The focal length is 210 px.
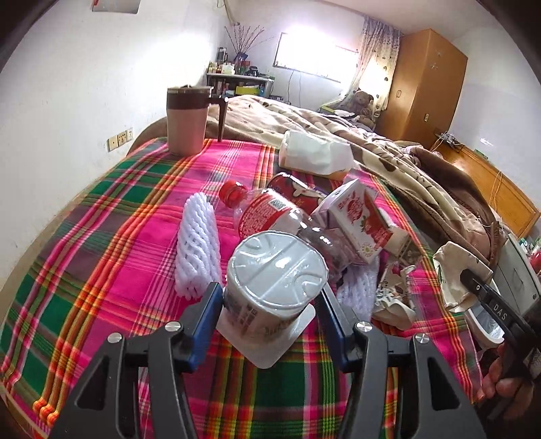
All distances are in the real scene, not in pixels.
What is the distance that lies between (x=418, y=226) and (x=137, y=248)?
700mm

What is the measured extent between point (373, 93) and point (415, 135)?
2.783 ft

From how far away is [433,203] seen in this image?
59.6cm

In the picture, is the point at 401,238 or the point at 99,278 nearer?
the point at 99,278

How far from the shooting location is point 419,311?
0.19m

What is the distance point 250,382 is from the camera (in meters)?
0.12

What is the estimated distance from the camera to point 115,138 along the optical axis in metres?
0.98

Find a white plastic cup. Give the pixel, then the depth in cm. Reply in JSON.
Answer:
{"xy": [276, 267], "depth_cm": 9.3}

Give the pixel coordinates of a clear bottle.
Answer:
(267,213)

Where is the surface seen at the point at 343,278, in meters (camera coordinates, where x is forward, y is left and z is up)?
(0.174, -0.068, -0.039)

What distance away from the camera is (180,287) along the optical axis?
15.0 centimetres

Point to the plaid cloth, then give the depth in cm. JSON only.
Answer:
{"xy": [101, 236], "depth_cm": 18.1}

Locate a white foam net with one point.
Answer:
[196,250]

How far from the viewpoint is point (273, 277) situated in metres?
0.09

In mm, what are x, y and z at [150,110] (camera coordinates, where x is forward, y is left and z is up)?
(1217, 897, 946)

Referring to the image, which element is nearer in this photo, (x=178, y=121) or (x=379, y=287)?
(x=379, y=287)

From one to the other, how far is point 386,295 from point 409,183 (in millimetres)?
679

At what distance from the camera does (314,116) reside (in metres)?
1.13

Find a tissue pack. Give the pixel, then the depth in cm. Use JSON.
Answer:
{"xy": [314, 152], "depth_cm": 35.5}

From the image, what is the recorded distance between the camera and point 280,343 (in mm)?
118

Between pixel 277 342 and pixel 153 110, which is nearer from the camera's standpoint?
pixel 277 342

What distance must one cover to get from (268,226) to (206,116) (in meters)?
0.29
